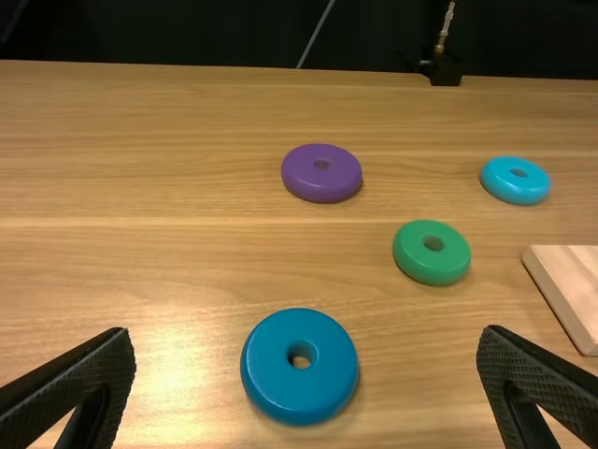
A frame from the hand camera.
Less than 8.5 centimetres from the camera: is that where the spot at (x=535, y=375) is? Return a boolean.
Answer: true
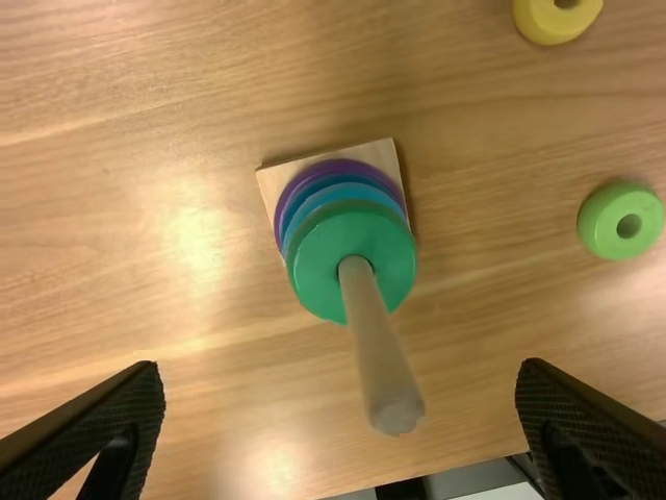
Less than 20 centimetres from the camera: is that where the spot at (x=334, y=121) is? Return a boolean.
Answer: false
